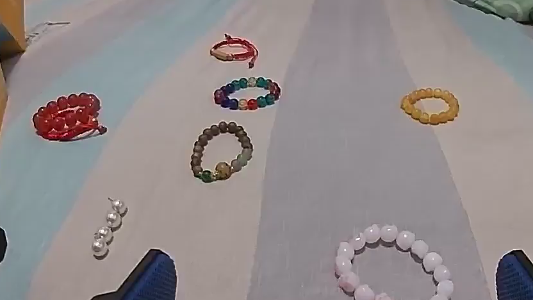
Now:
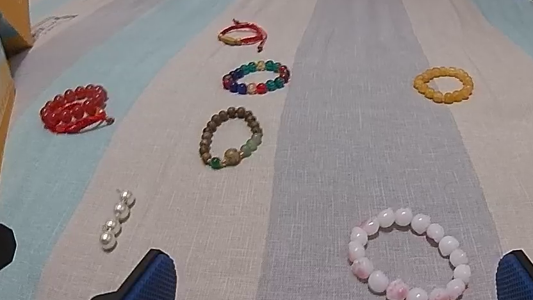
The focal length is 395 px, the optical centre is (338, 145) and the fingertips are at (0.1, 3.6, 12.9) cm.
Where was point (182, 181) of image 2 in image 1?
[173, 193]
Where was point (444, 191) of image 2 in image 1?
[427, 211]
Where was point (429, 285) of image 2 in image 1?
[413, 299]
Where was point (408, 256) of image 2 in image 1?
[393, 271]
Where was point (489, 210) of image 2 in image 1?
[470, 229]
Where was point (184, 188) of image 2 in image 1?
[174, 201]
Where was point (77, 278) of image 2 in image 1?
[68, 286]
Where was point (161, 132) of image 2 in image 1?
[152, 143]
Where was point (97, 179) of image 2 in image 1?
[89, 188]
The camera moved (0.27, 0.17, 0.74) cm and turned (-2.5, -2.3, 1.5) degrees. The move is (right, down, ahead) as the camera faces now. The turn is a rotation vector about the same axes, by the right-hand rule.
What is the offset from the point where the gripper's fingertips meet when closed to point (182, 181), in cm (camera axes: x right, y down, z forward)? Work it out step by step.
Match in image 1: (173, 193)
Lens distortion: too large to triangulate
Depth by eye ≈ 27.4 cm
Right of the camera ≈ -11.5 cm
Down from the camera ≈ 2.6 cm
Offset = (right, down, depth) - fingertips = (-11.5, 2.6, 27.4) - (0.1, 3.6, 12.9) = (-11.6, -1.0, 14.5) cm
Would the fingertips close on that exact spot? no
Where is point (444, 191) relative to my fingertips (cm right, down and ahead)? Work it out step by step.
Match in image 1: (427, 211)
Lens distortion: small
Without the rotation = (427, 211) rotated by (2.5, 2.3, -1.5) degrees = (445, 191)
Shift in x = 445 - 444 = 1 px, too small to triangulate
Depth by eye ≈ 27.4 cm
Right of the camera ≈ 7.5 cm
Down from the camera ≈ 3.3 cm
Offset = (right, down, depth) - fingertips = (7.5, 3.3, 27.4) - (0.1, 3.6, 12.9) = (7.4, -0.3, 14.5) cm
Would the fingertips close on that exact spot? no
